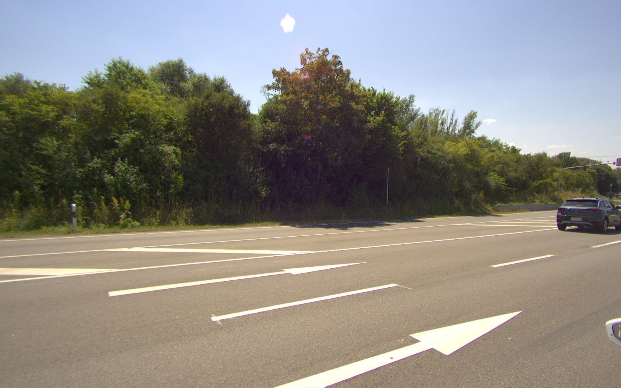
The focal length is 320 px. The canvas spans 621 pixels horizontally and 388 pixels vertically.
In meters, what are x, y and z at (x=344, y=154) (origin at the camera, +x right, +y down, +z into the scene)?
(2.18, -2.75, 21.87)

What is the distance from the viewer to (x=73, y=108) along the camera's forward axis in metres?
17.8

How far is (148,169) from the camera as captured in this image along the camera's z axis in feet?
54.0

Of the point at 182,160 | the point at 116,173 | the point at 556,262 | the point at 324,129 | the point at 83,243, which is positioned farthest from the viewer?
the point at 324,129

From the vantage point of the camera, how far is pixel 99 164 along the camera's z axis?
15.3m

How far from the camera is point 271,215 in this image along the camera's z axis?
1863cm

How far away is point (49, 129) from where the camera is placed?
1584 cm

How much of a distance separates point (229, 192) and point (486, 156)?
118 ft

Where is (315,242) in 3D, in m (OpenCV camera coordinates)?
(0.09, 1.39, 9.91)

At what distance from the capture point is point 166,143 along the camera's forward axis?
17.8 metres

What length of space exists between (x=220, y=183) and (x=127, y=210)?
5143 millimetres

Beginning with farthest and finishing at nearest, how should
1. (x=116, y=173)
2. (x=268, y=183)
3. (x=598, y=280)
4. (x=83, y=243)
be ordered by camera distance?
(x=268, y=183) > (x=116, y=173) > (x=83, y=243) > (x=598, y=280)

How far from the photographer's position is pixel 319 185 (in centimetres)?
2149

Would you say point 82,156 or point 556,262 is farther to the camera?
point 82,156

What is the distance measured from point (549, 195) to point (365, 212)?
134ft

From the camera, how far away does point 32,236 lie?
10.3 metres

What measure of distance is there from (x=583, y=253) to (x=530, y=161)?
145 ft

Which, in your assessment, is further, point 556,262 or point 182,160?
point 182,160

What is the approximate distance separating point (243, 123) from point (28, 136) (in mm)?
10246

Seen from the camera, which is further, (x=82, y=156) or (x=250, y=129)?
(x=250, y=129)

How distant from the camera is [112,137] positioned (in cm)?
1639

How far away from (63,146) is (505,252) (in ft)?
59.8

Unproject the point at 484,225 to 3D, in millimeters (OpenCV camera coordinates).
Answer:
(8475, 1387, 15728)
